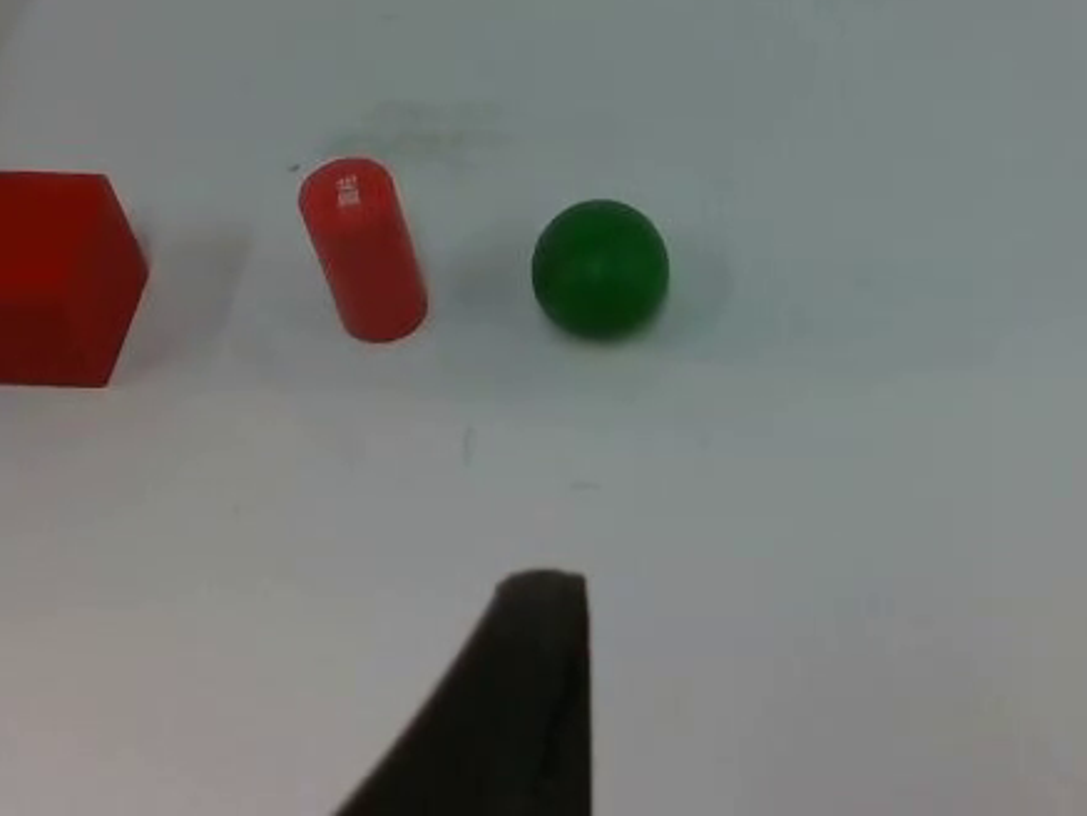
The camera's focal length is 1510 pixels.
1. If the red cylinder near <351, 217> had to go to where the red block near <21, 287> is, what would the move be in the camera's left/right, up/down and forward/back directions? Give it in inches.
Left: 3.8 inches, then down: 0.8 inches, then forward: 0.1 inches
2. To get to the green ball, must the red block near <21, 287> move right or left in the picture?
Right
3. Would you say the green ball is narrower than 3 inches? Return a boolean.
True
